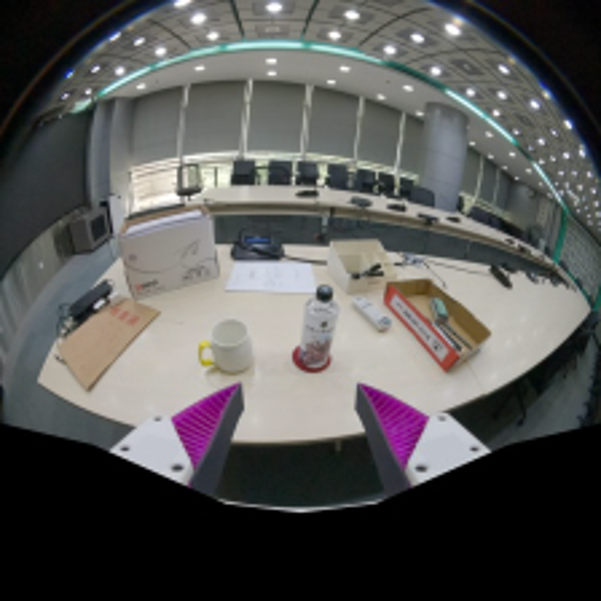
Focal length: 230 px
depth to the white mug @ (232,347) - 42.4 cm
farther from camera (the open cardboard box @ (435,317) vs the pale rounded table @ (323,390)) - the open cardboard box
line length the white mug @ (232,347) to the open cardboard box @ (435,317) - 61.0 cm
farther from camera (the surface at (151,350) vs the surface at (433,261)) - the surface at (433,261)
the surface at (433,261) to the pale rounded table @ (323,390) straight line - 100.6 cm
the surface at (317,221)/the surface at (320,181) closer to camera - the surface at (317,221)
greater camera distance (the surface at (398,132), the surface at (336,307)) - the surface at (398,132)
depth reading for the surface at (275,266) - 86.1 cm
